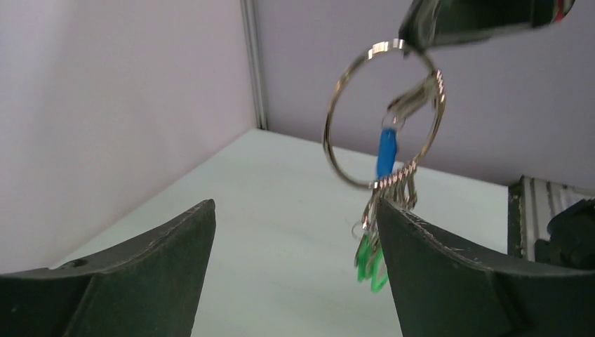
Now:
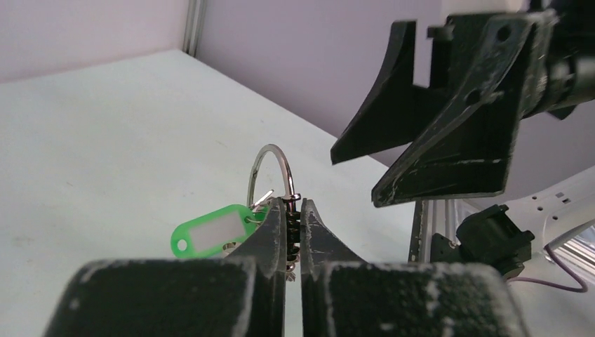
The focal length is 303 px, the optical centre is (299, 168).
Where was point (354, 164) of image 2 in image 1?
[430, 184]
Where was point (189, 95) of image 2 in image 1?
[269, 165]
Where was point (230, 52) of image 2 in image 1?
[294, 115]
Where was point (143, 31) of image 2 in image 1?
[225, 126]
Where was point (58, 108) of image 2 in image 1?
[183, 207]
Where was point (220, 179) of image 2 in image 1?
[306, 232]
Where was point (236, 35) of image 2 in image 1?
[294, 101]
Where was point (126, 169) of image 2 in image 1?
[234, 242]
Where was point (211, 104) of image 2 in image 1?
[288, 167]
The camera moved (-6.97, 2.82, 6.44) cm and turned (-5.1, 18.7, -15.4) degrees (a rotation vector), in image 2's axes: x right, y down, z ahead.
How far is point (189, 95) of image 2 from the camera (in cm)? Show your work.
Match in image 1: (269, 165)
Lens distortion: small
Without the rotation = (269, 165) rotated by (5.1, -18.7, 15.4) degrees = (169, 114)
Parallax in x = 169 - 189 = -20 px
Pixels from centre = 169 - 299 = -130 px
Depth = (focal length * move right - pixels from centre * move ahead) / parallax = (303 * (-6.97) - (-130) * 6.44) / (-20) = (-2111.91 - (-837.2)) / (-20) = -1274.71 / (-20) = 63.7 cm
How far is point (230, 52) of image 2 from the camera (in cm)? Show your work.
Match in image 1: (294, 115)
Lens distortion: small
Without the rotation = (294, 115) rotated by (5.1, -18.7, 15.4) degrees = (211, 70)
Parallax in x = 211 - 230 = -19 px
Pixels from centre = 211 - 299 = -88 px
Depth = (focal length * move right - pixels from centre * move ahead) / parallax = (303 * (-6.97) - (-88) * 6.44) / (-19) = (-2111.91 - (-566.72)) / (-19) = -1545.19 / (-19) = 81.3 cm
